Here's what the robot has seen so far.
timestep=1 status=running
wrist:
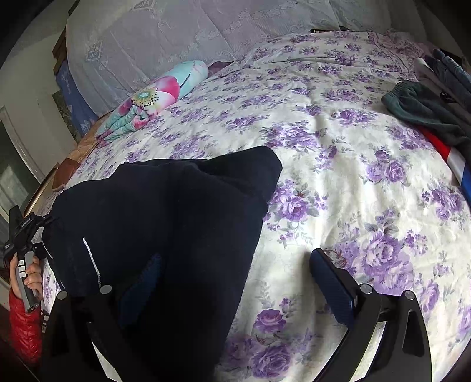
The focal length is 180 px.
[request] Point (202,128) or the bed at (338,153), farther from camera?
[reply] point (202,128)
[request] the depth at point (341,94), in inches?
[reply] 9.3
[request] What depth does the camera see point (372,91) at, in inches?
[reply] 8.8
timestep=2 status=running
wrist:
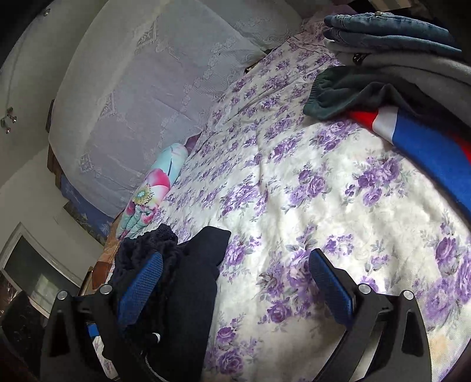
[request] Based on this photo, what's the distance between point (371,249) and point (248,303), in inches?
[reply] 4.0
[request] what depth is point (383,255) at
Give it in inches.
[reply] 3.0
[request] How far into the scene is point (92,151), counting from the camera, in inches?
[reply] 33.3
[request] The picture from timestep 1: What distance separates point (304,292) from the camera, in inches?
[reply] 3.5
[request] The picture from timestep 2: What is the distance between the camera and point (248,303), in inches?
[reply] 5.1
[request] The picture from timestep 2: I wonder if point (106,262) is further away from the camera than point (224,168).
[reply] yes
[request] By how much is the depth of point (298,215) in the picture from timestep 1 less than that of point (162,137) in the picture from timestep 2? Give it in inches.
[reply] 28.4
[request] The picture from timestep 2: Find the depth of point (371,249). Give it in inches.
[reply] 3.4
